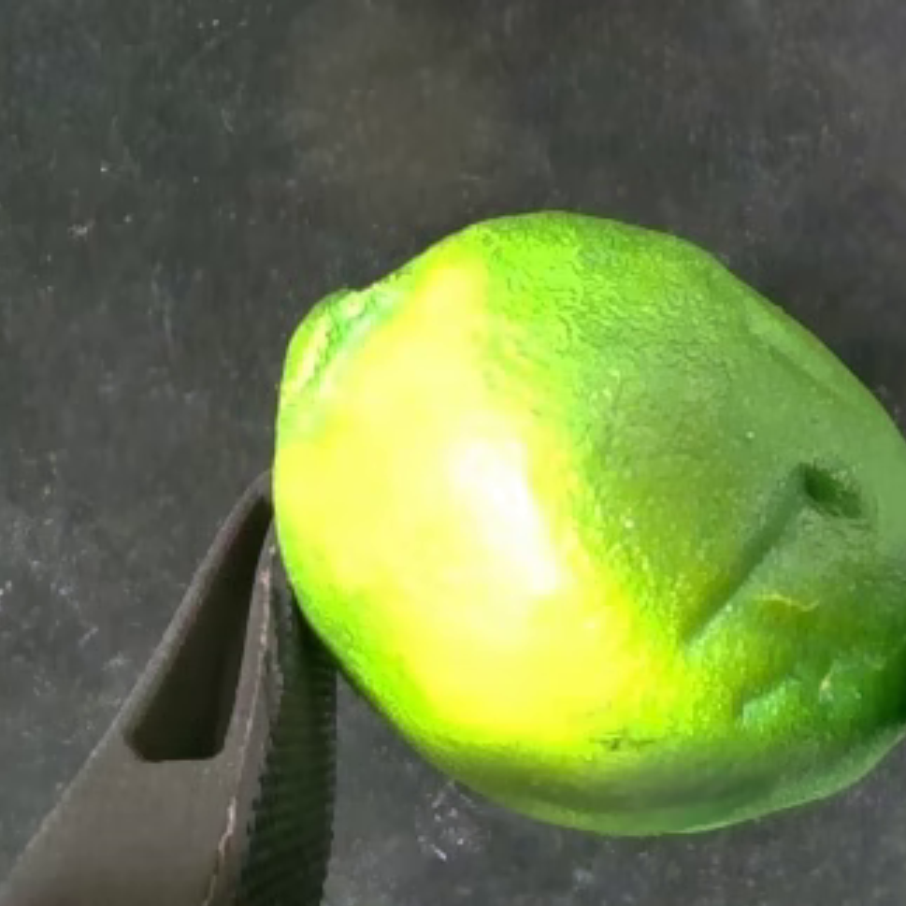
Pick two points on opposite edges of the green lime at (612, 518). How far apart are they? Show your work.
Physical span ≈ 5.6 cm
Opposite edges: (402, 729), (803, 328)
Span in pixels = √((803 - 402)² + (729 - 328)²) = 567 px
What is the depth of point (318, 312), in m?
0.090
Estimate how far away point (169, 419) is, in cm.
12.2
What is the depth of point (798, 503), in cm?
8.4
